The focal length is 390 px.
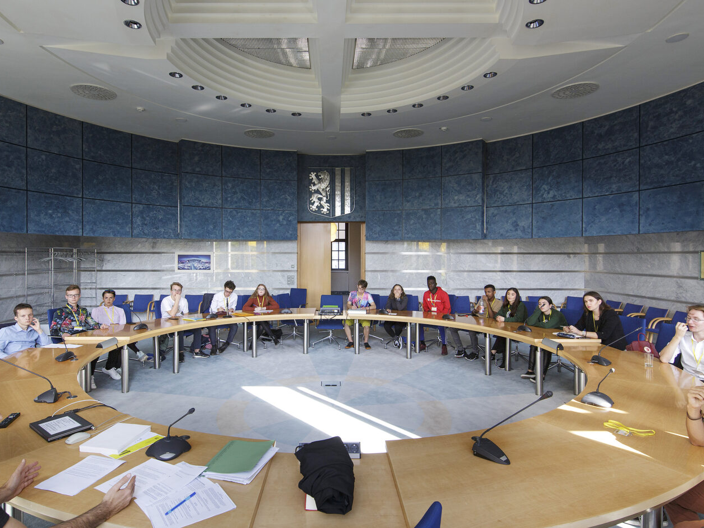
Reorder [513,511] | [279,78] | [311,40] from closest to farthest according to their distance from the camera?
[513,511]
[311,40]
[279,78]

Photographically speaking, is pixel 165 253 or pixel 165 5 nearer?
pixel 165 5

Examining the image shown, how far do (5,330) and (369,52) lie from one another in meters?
5.58

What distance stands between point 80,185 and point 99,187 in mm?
318

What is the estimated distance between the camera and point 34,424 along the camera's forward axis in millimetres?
2130

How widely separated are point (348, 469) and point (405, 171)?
7.48 meters

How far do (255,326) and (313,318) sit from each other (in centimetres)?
95

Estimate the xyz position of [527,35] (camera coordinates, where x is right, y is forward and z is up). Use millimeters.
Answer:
(1763, 4095, 2321)

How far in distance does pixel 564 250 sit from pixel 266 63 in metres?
6.74

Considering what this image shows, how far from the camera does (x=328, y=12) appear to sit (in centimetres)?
382

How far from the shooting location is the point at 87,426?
212 cm

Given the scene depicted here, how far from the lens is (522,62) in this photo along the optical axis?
15.3 feet

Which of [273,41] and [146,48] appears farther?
[273,41]

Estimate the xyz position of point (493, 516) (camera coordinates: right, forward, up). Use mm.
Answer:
(541, 1548, -976)

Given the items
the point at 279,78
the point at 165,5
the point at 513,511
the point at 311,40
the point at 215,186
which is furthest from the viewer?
the point at 215,186

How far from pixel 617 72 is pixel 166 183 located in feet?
24.5

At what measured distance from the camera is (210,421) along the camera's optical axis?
3893mm

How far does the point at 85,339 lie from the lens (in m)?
4.20

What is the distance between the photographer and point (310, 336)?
26.2ft

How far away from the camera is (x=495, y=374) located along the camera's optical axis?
5.68 metres

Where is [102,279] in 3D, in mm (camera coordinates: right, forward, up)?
(-5190, 7776, -315)

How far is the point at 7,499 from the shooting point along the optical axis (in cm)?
150

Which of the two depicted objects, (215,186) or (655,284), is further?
(215,186)
